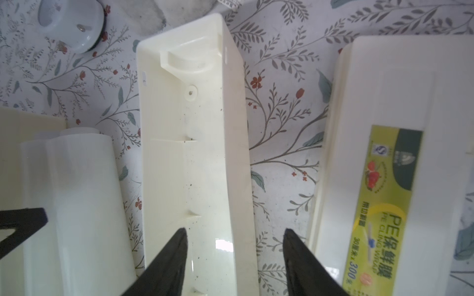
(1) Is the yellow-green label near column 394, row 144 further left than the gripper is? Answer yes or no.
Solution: No
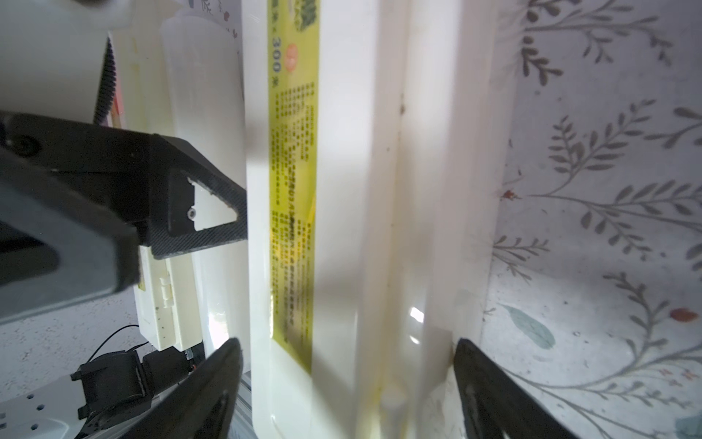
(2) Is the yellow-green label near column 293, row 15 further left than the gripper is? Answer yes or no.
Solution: Yes
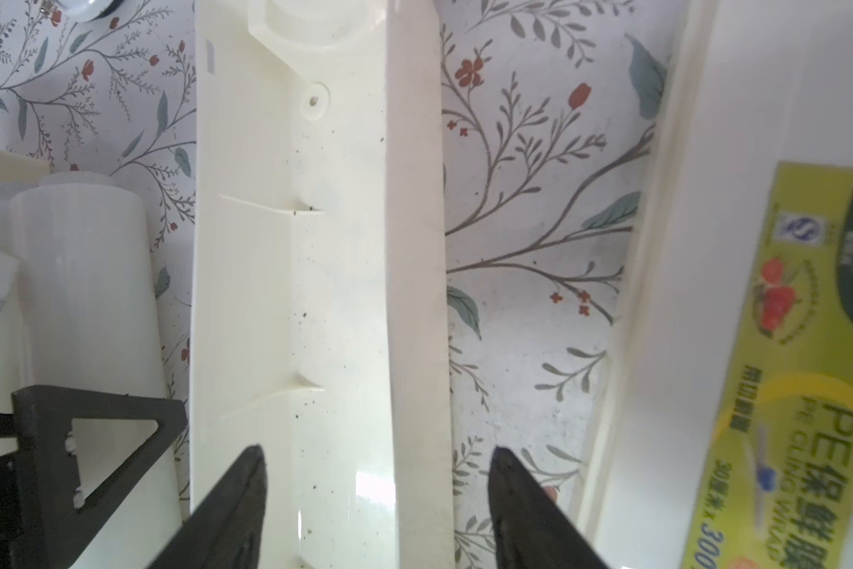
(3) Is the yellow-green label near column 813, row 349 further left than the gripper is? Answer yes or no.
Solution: No
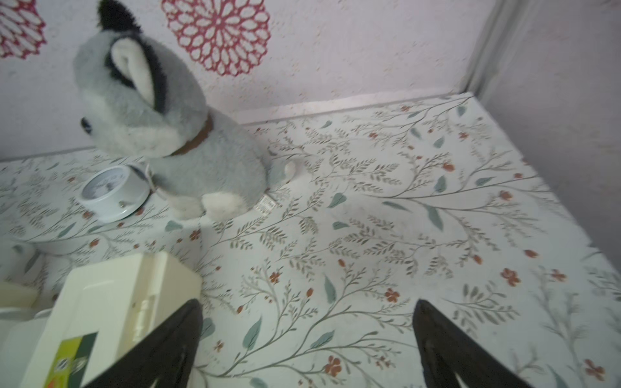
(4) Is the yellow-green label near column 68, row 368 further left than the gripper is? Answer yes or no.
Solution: Yes
